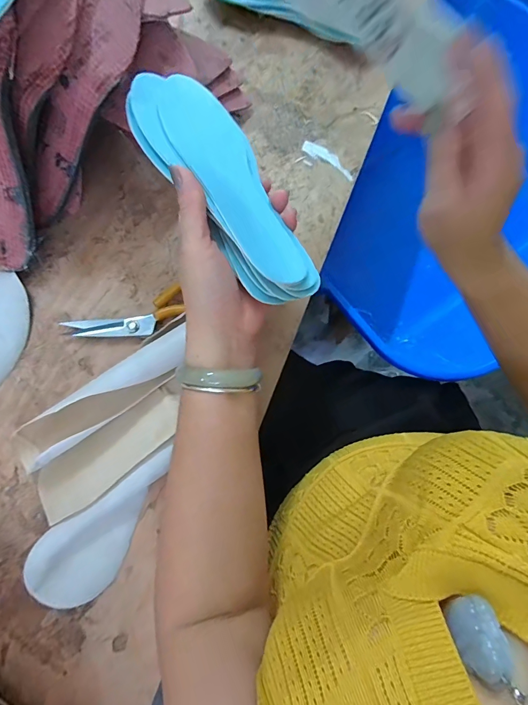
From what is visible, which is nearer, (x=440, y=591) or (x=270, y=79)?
(x=440, y=591)

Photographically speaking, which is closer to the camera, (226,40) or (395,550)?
(395,550)

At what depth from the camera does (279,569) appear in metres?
0.334

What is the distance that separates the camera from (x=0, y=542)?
33.4 cm

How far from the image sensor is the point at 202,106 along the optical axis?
1.045 feet

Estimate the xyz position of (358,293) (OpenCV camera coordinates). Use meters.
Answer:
(0.168, -0.105, 0.650)

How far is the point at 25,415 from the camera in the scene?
0.359 metres

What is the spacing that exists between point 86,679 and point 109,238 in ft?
1.361

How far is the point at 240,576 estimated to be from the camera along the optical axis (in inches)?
10.59

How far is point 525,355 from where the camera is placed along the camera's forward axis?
333mm

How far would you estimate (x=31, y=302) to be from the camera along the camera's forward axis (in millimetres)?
383

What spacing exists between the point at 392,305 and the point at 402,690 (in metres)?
0.556

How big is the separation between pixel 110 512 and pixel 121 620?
9.3cm

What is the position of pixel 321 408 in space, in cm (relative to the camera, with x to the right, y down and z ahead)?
(8.2, 8.0, 51.8)

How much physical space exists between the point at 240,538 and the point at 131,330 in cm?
22.1

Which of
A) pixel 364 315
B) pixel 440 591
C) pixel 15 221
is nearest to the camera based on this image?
pixel 440 591

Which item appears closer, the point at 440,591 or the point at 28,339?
the point at 440,591

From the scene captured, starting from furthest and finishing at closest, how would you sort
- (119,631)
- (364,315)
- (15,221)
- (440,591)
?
(364,315) → (15,221) → (119,631) → (440,591)

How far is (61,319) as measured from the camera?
0.381 meters

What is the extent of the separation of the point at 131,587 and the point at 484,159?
1.400 feet

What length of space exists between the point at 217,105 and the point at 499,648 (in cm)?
42.2

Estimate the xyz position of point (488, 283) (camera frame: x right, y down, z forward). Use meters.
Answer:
(0.176, -0.054, 0.287)

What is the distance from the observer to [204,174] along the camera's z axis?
0.281 metres
